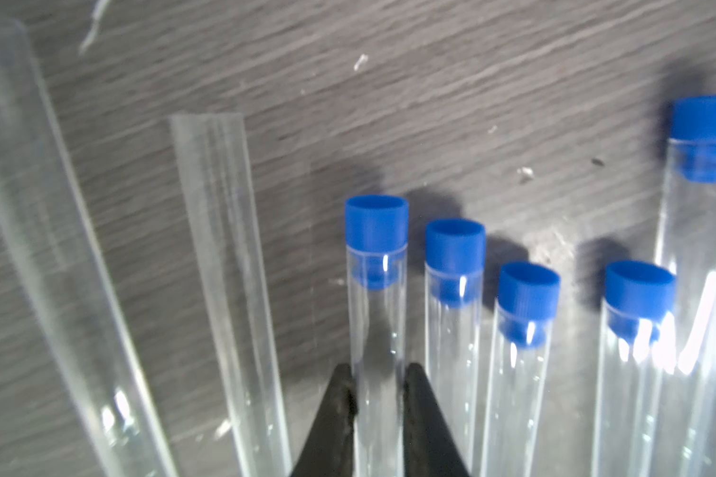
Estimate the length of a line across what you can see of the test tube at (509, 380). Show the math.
Actual span ~ 1.9 cm
Endpoints: (488, 377), (543, 386)
Span in the image = sqrt((543 - 488)**2 + (386 - 377)**2) = 56 px
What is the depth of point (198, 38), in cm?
7.7
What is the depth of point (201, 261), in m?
0.089
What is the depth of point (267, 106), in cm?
8.1
